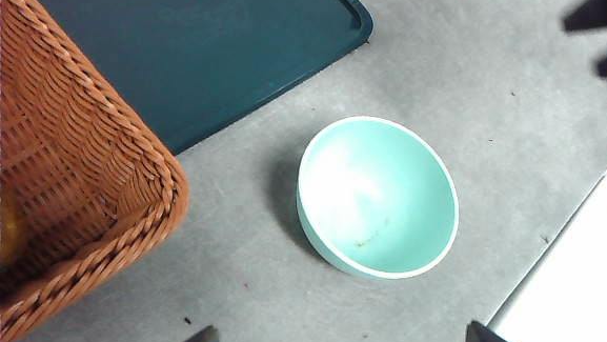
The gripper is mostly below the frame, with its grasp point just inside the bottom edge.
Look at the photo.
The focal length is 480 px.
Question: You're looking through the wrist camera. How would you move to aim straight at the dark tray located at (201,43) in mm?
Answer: left by 114; up by 71

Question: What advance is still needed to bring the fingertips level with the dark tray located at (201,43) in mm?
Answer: 297

